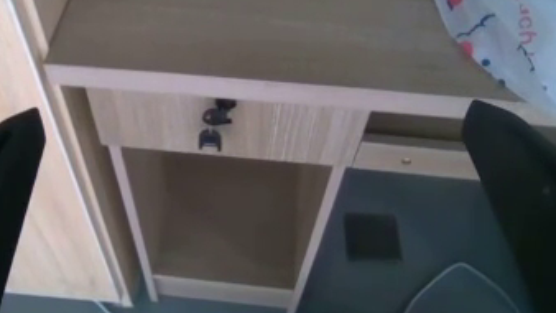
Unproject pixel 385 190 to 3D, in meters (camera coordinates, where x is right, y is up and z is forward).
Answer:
(0.211, -0.069, 1.135)

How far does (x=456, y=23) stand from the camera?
499 millimetres

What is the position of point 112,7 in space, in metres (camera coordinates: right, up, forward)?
(-0.151, 0.135, 0.471)

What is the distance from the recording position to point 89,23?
0.455 m

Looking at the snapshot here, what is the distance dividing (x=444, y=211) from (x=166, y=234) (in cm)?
56.1

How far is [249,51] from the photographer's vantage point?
1.511 ft

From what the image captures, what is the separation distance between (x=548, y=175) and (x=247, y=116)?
0.389m

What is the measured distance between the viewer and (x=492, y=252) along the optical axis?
108.6cm

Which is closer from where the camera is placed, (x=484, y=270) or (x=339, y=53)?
(x=339, y=53)

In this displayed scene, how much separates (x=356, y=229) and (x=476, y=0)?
66.5 centimetres

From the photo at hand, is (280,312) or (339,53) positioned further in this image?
(280,312)

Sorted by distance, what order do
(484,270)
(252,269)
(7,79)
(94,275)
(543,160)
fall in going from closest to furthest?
(543,160) < (7,79) < (94,275) < (252,269) < (484,270)

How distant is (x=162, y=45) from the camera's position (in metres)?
0.451

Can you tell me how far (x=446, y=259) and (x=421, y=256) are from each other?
46 millimetres

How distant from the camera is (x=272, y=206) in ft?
3.145

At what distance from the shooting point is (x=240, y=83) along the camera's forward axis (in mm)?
442

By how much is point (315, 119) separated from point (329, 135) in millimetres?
30

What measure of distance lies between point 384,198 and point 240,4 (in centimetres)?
70.8

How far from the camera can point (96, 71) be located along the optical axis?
0.429m

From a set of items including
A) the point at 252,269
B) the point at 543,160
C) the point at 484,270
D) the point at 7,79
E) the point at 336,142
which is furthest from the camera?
the point at 484,270

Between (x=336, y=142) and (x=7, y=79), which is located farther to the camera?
(x=336, y=142)

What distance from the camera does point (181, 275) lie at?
2.835 feet

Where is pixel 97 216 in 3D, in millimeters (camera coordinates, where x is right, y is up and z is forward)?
(-223, -75, 640)
